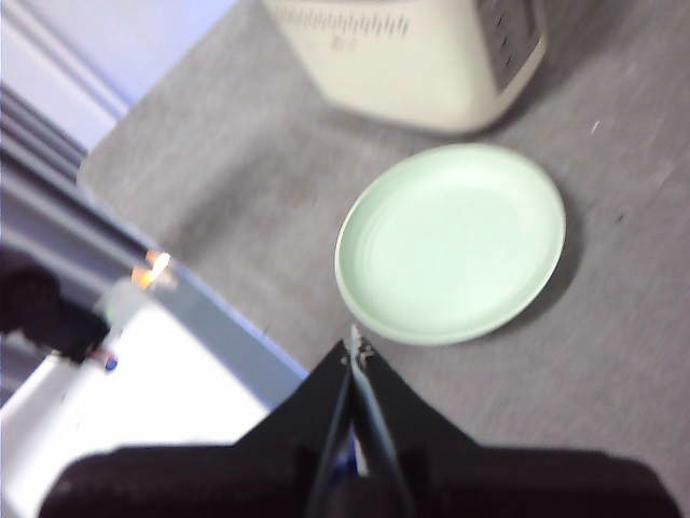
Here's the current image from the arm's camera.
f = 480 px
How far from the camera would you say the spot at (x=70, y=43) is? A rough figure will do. Around 124 cm
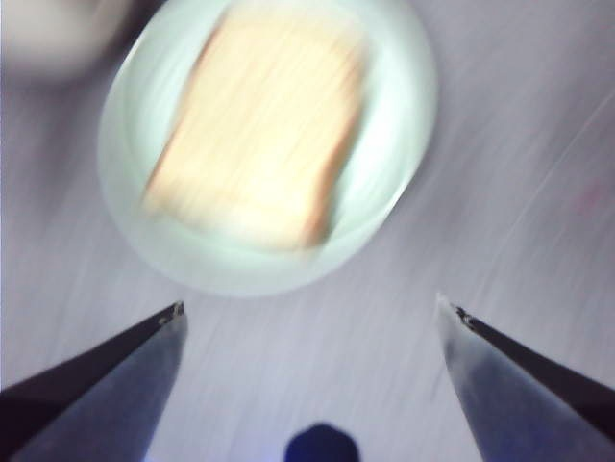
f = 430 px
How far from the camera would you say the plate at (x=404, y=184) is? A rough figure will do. Around 23 cm
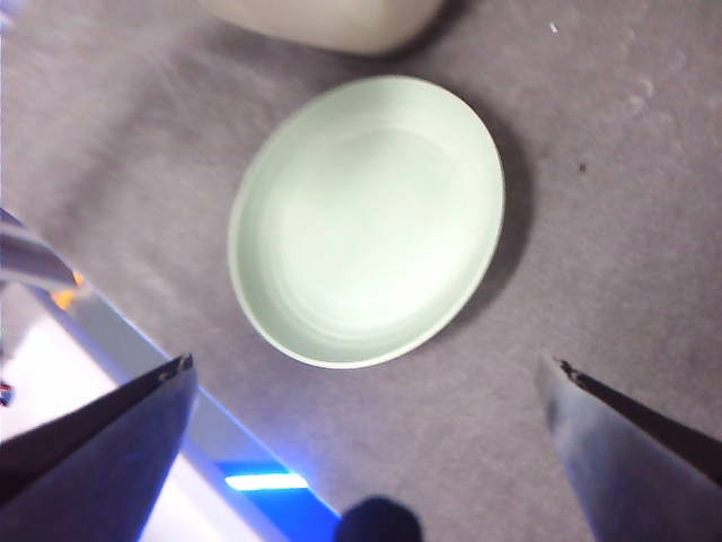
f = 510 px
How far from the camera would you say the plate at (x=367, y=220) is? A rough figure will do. Around 35 cm
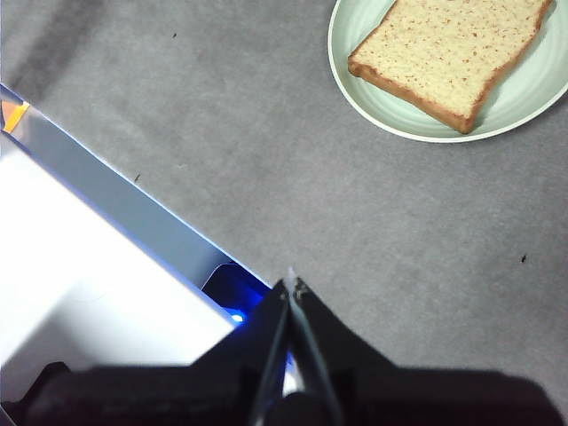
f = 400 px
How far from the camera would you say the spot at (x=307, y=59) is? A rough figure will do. Around 37 cm
